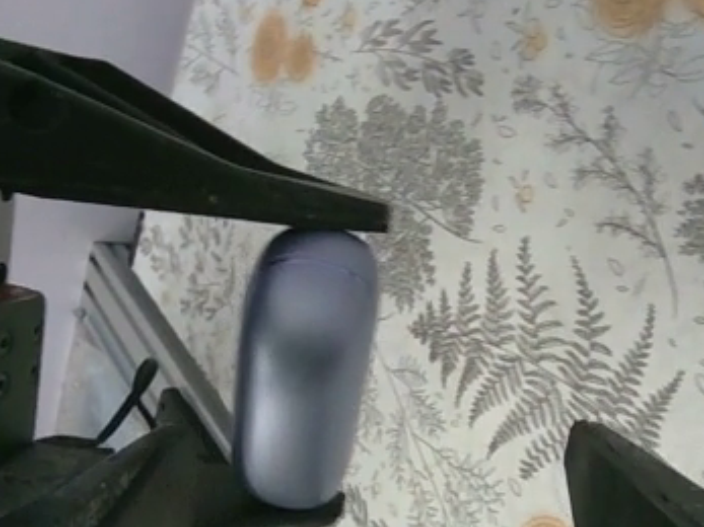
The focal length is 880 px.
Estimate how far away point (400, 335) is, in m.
0.456
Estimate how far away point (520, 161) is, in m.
0.390
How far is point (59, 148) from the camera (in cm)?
14.3
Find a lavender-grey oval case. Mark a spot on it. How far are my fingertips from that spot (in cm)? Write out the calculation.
Where the fingertips would meet: pixel (381, 440), depth ~ 14.9 cm
Lavender-grey oval case: pixel (309, 327), depth ~ 16.6 cm
Forward = object depth - fingertip depth = 16.6 - 14.9 = 1.7 cm
Right of the fingertips ~ -1.4 cm
Down from the fingertips ~ -1.9 cm
Distance = sqrt(forward**2 + right**2 + down**2) = sqrt(1.7**2 + (-1.4)**2 + (-1.9)**2) = 2.9 cm
